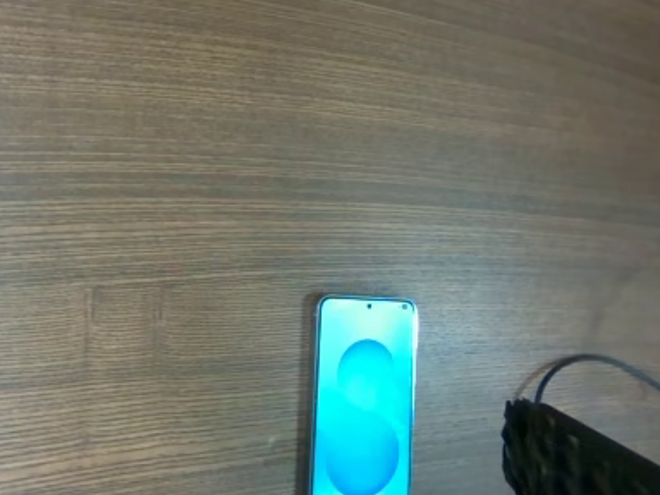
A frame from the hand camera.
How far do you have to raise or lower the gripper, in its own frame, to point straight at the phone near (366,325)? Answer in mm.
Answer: 132 mm down.
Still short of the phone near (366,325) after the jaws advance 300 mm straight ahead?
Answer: No.
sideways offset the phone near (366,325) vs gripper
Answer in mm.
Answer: 69 mm to the right.
